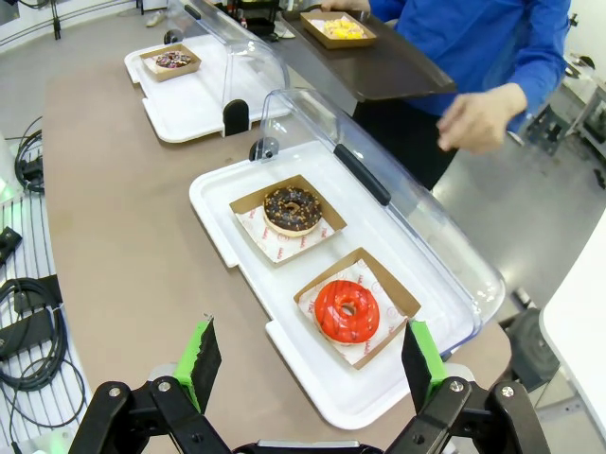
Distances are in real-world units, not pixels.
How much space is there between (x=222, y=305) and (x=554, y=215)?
2763 mm

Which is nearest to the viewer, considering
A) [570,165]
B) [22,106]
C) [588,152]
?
[22,106]

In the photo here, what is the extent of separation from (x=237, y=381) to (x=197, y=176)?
1.187 ft

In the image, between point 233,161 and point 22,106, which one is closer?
point 233,161

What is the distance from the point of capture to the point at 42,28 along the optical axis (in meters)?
2.31

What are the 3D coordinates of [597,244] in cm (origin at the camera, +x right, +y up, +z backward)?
(85.4, -3.1, -73.3)

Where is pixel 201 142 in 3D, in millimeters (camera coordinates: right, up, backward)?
(-202, 181, -641)

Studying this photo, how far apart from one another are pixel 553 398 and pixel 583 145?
3.60 meters

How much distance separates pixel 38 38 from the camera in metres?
2.40

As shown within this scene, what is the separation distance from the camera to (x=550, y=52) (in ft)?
1.56

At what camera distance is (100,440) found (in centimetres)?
6.5

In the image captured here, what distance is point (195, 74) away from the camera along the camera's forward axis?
30.66 inches

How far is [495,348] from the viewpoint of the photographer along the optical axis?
488 mm

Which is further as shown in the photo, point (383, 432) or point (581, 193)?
point (581, 193)

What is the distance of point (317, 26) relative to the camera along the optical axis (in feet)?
2.06

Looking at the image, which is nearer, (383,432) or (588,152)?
(383,432)

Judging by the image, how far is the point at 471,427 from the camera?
0.09 meters

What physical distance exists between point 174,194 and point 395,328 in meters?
0.42

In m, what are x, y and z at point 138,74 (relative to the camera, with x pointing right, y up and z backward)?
(-0.417, 0.405, -0.734)

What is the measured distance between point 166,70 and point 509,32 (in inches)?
31.47

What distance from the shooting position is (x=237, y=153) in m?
0.64

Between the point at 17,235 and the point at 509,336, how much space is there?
160.9 centimetres

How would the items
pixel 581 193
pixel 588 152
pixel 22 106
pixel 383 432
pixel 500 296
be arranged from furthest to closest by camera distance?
pixel 588 152, pixel 581 193, pixel 22 106, pixel 383 432, pixel 500 296
